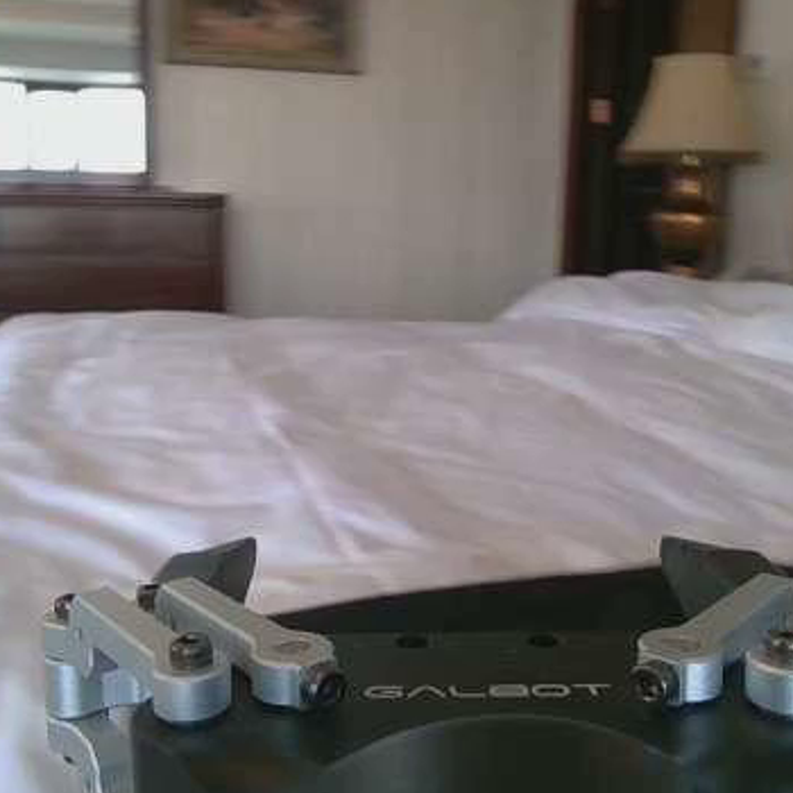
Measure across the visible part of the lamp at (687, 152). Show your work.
Physical size ≈ 57.8 cm
Edge pixels: (659, 241), (719, 55)
Size in pixels = sqrt((719 - 659)^2 + (241 - 55)^2) = 195 px
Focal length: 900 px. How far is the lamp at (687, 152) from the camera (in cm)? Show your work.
Distance = focal length * physical size / size in pixels = 900 * 57.8 / 195 = 266.8 cm
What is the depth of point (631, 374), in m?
1.14
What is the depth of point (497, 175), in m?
3.97
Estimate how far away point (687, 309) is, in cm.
164.6
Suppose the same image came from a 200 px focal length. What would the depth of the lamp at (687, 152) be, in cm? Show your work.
Distance = focal length * physical size / size in pixels = 200 * 57.8 / 195 = 59.3 cm
